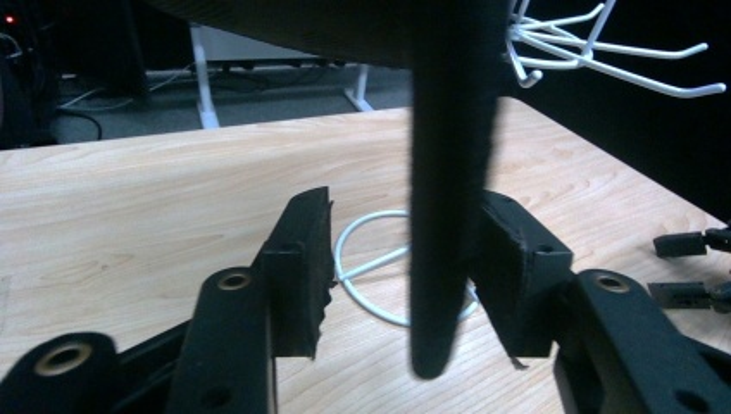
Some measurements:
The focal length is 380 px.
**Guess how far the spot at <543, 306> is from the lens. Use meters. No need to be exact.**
about 0.08 m

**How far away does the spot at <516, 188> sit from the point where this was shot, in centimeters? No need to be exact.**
about 46 cm

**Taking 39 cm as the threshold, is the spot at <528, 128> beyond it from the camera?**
yes

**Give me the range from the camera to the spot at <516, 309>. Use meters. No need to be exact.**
about 0.08 m

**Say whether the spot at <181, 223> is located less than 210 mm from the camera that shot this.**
no

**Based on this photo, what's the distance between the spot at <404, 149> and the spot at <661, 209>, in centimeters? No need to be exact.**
about 34 cm

